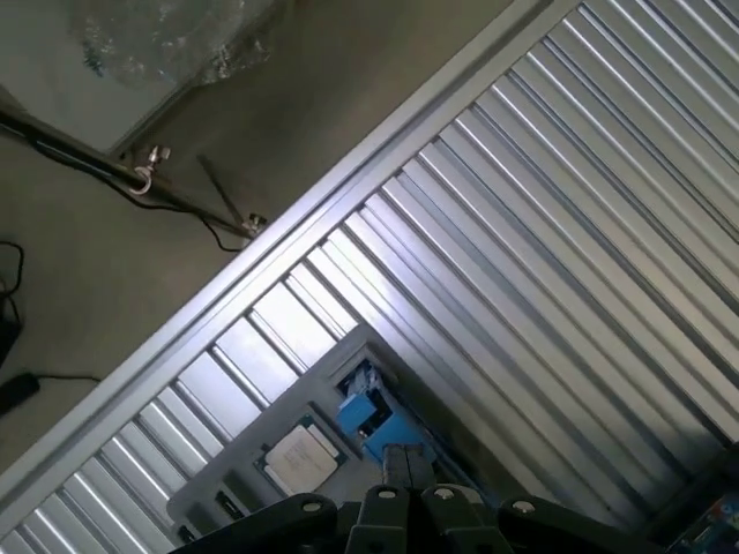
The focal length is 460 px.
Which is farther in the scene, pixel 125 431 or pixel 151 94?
pixel 151 94

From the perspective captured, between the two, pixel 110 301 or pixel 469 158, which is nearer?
pixel 469 158

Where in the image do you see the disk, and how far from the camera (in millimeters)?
[368,413], 183 millimeters

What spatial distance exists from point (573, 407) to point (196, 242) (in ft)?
3.512

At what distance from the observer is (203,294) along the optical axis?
35.0 centimetres

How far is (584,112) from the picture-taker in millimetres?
358

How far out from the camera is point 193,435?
34.5 cm

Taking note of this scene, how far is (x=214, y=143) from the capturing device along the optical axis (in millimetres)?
1208

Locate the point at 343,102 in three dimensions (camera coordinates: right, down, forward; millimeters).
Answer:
(-67, -480, 1207)

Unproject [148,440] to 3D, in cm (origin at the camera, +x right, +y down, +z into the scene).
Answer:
(-16.9, 12.1, 34.6)

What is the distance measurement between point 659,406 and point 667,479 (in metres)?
0.055

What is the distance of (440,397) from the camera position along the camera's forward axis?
0.344 m

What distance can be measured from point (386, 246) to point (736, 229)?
27.3cm

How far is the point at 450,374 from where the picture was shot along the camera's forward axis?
1.134 feet

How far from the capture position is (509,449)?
34.2 cm

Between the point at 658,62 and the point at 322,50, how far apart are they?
1.035m

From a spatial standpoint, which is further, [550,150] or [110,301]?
[110,301]

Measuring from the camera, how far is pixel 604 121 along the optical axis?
357mm
